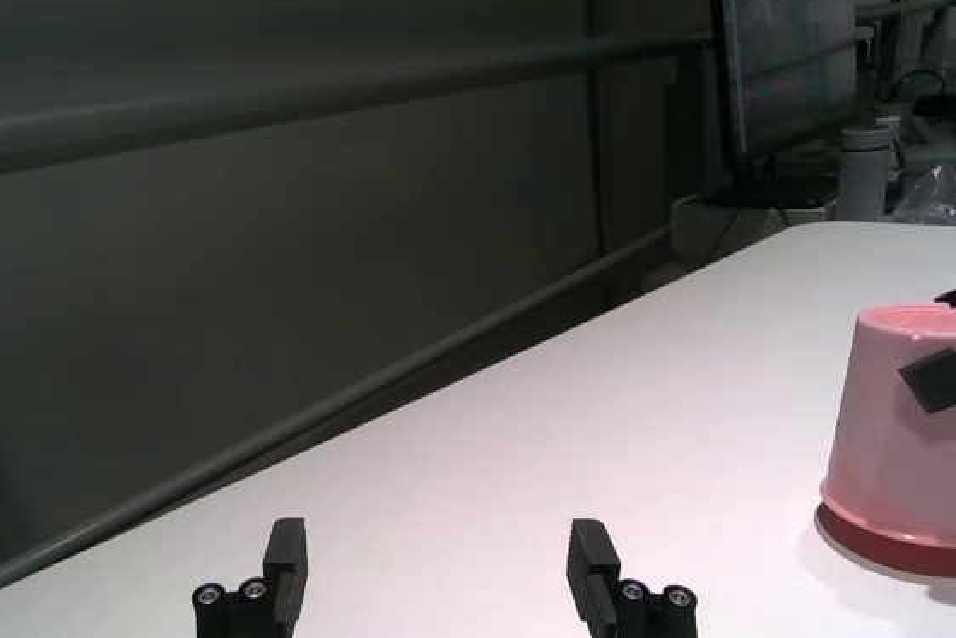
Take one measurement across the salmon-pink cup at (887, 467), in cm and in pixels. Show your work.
Actual span ≈ 10.5 cm
Endpoints: (887, 307), (887, 565)
Apparent span = 565 − 307 = 258 px
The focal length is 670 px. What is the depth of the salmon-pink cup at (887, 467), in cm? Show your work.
Distance from the camera = focal length × actual span / apparent span = 670 × 10.5 / 258 = 27.3 cm
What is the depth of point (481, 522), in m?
0.342
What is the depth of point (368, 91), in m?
0.733
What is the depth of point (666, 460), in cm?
36.9
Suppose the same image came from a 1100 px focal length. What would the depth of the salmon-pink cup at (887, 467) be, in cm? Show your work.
Distance from the camera = focal length × actual span / apparent span = 1100 × 10.5 / 258 = 44.8 cm
